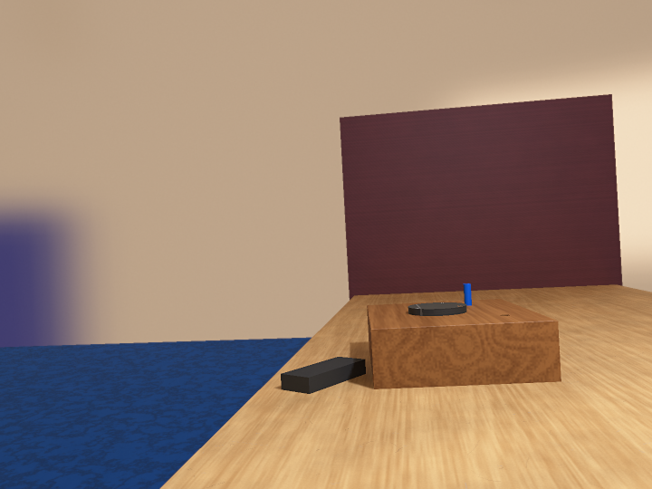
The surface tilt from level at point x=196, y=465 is 0°.
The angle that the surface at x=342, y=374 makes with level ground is 90°.
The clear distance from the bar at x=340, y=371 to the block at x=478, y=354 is 0.2 inches.
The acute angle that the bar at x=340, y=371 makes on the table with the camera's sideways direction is 51°.
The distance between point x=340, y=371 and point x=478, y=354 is 4.6 inches.
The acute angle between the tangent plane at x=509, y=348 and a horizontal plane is 90°.
